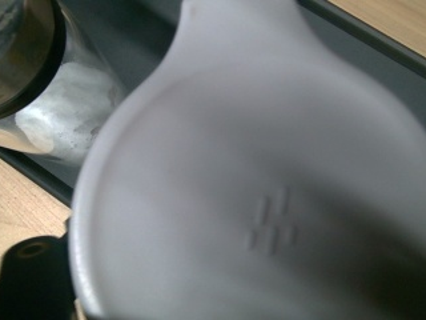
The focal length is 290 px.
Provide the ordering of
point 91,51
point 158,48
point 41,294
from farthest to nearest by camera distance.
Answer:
point 158,48, point 91,51, point 41,294

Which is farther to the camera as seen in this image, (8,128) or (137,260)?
(8,128)

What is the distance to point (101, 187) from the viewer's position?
0.064 m

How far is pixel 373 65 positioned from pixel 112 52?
227mm

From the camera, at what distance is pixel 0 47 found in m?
0.094

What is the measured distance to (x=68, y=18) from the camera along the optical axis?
0.124 meters

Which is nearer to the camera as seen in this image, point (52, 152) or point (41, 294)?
point (41, 294)

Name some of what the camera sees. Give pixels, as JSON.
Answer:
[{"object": "white rounded shaker", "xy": [273, 200]}]

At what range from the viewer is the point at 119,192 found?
0.210 feet

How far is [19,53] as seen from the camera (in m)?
0.099

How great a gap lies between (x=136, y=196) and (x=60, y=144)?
0.383ft

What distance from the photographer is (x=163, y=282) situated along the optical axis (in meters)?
0.060

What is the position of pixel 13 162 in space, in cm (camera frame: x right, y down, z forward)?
(-15.6, 0.2, 23.1)

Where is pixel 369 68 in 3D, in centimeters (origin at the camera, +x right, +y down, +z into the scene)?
(13.8, -8.0, 24.9)

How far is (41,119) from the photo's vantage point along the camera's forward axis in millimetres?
128

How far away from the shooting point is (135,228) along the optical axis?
0.204 feet

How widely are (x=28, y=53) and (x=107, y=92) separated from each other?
0.068m
